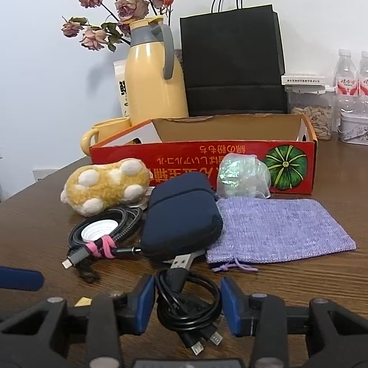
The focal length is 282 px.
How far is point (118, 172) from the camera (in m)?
0.321
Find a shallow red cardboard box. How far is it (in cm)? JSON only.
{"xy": [207, 163], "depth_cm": 36.2}
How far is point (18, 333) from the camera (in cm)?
6.8
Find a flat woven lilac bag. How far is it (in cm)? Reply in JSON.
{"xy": [278, 233], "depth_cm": 25.8}
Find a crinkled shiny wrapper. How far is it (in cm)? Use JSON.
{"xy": [242, 176], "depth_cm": 29.9}
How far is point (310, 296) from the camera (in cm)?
19.3
